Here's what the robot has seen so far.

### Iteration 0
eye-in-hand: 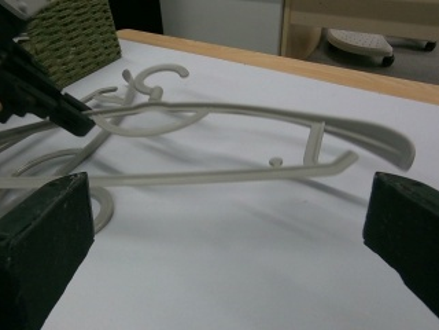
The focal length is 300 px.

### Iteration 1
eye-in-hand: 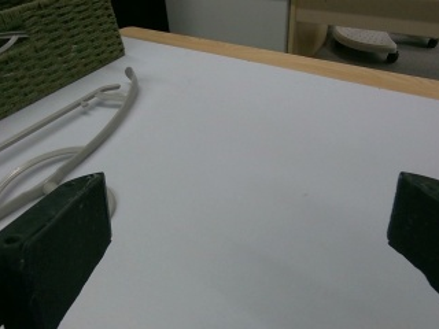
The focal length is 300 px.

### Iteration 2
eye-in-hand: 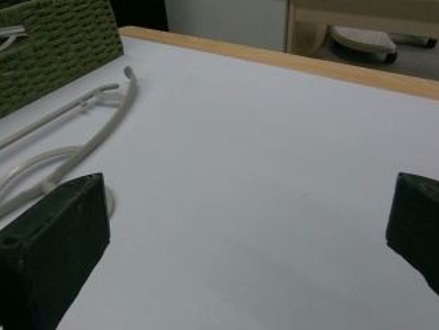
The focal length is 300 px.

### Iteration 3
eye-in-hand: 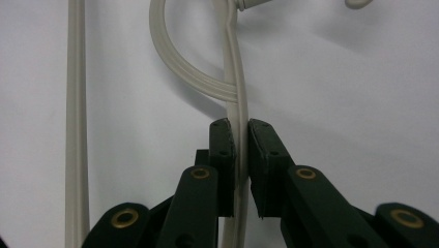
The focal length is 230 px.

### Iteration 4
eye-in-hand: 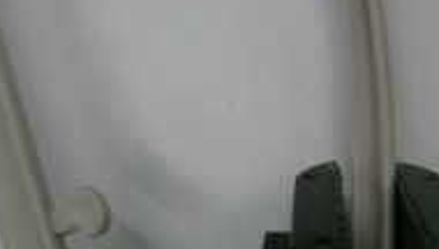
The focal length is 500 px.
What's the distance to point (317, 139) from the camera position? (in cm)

roughly 10.5 cm

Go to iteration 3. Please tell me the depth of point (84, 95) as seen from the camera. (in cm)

roughly 14.7 cm

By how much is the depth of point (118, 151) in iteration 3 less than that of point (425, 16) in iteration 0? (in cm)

102.4 cm

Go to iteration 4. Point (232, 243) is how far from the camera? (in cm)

roughly 11.0 cm

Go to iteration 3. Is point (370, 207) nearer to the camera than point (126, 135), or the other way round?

point (370, 207)

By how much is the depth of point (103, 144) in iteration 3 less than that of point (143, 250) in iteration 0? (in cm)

10.2 cm

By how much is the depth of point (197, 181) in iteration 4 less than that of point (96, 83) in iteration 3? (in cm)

3.7 cm

